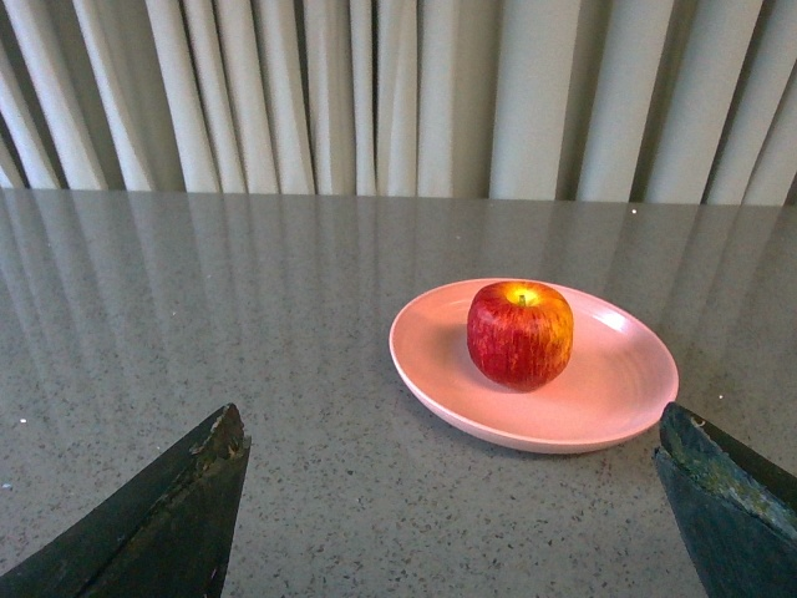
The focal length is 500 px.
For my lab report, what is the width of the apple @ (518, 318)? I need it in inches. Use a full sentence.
The real width of the apple @ (518, 318) is roughly 2.6 in.
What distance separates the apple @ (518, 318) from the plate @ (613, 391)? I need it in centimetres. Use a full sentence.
The vector from the apple @ (518, 318) to the plate @ (613, 391) has a length of 9.6 cm.
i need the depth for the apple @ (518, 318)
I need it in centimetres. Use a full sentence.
The range from the camera to the apple @ (518, 318) is 30.4 cm.
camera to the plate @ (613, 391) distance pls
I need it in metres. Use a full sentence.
From the viewpoint of this photo, the plate @ (613, 391) is 0.338 m away.
